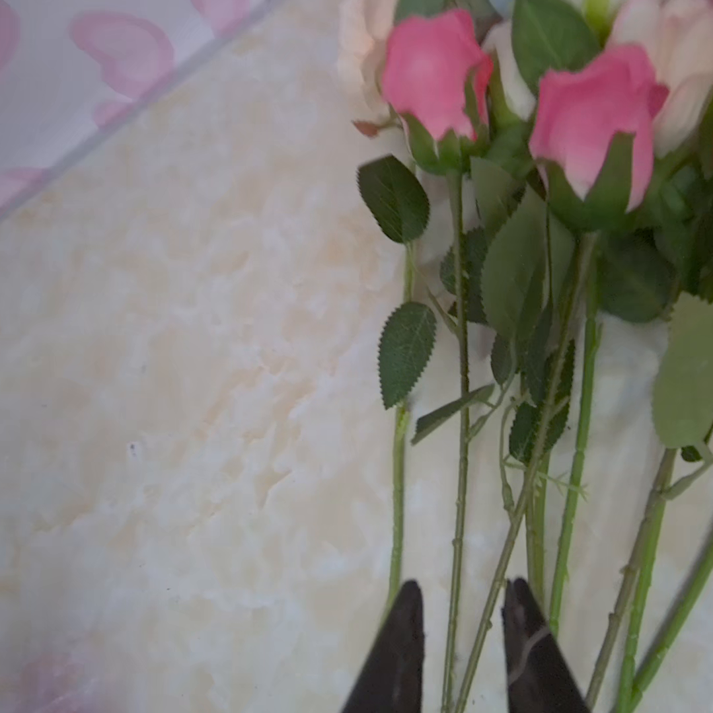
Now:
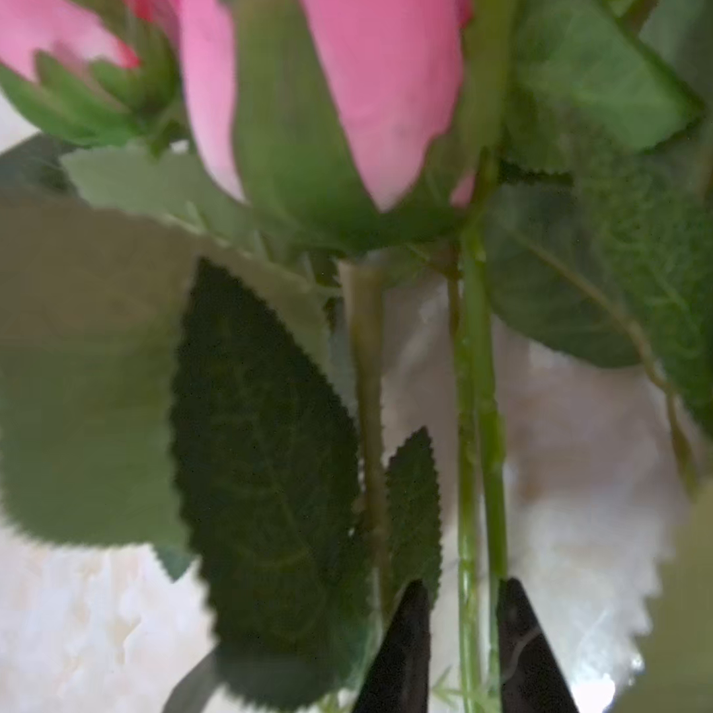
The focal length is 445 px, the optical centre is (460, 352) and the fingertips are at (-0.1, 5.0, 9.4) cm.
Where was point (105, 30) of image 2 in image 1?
[470, 125]
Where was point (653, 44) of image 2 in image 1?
[675, 187]
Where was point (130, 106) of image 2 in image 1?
[462, 154]
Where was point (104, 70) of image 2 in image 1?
[463, 140]
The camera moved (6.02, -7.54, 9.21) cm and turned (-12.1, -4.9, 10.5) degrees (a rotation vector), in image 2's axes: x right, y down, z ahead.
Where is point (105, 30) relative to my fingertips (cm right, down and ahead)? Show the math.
In image 1: (470, 125)
Lens distortion: small
Corrected for the turn = (470, 125) rotated by (12.1, 4.9, -10.5) degrees = (455, -11)
Shift in x = 455 - 105 = 350 px
Pixels from centre = 455 - 460 = -5 px
Depth = (focal length · move right - pixels from centre · move ahead) / shift = (445 · 6.02 - (-5) · 9.21) / 350 = (2678.9 - (-46.05)) / 350 = 2724.95 / 350 = 7.8 cm
Right of the camera ≈ -6.2 cm
Down from the camera ≈ -5.3 cm
From the fingertips = (right, down, depth) - fingertips = (-6.2, -5.3, 7.8) - (-0.1, 5.0, 9.4) = (-6.1, -10.3, -1.6) cm
Between the fingers? no
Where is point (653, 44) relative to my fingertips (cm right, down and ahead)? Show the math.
In image 1: (675, 187)
Lens distortion: small
Corrected for the turn = (675, 187) rotated by (12.1, 4.9, -10.5) degrees = (705, 9)
Shift in x = 705 - 653 = 52 px
Pixels from centre = 705 - 460 = 245 px
Depth = (focal length · move right - pixels from centre · move ahead) / shift = (445 · 6.02 - 245 · 9.21) / 52 = (2678.9 - 2256.45) / 52 = 422.45 / 52 = 8.1 cm
Right of the camera ≈ 3.5 cm
Down from the camera ≈ -5.3 cm
From the fingertips = (right, down, depth) - fingertips = (3.5, -5.3, 8.1) - (-0.1, 5.0, 9.4) = (3.6, -10.3, -1.3) cm
Between the fingers? no
